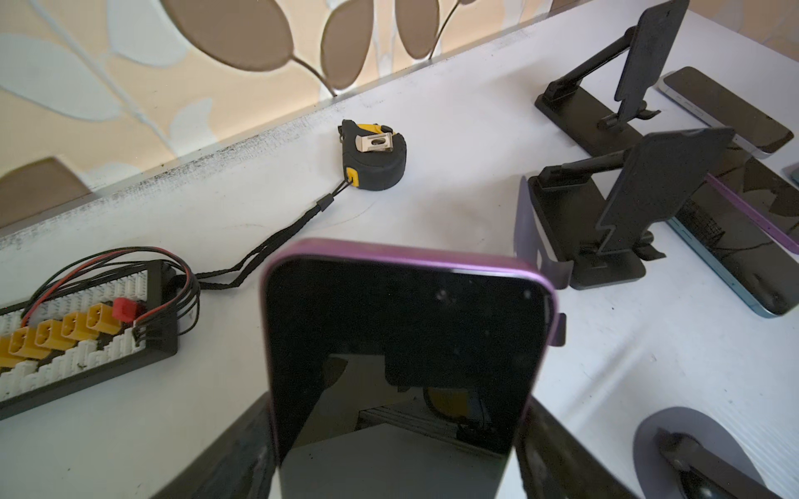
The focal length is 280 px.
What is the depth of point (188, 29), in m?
0.243
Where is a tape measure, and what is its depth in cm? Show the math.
Location: (373, 146)
Endpoints: (365, 189), (375, 124)
Apparent span = sqrt((375 - 365)**2 + (189 - 124)**2) = 66 px
Actual span ~ 6.4 cm
Depth = focal length * actual span / apparent span = 280 * 6.4 / 66 = 27.2 cm
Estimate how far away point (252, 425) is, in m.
0.077
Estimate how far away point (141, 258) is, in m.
0.233
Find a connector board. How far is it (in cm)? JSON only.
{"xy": [79, 354], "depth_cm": 18.2}
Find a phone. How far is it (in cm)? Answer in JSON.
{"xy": [689, 87], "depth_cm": 36.9}
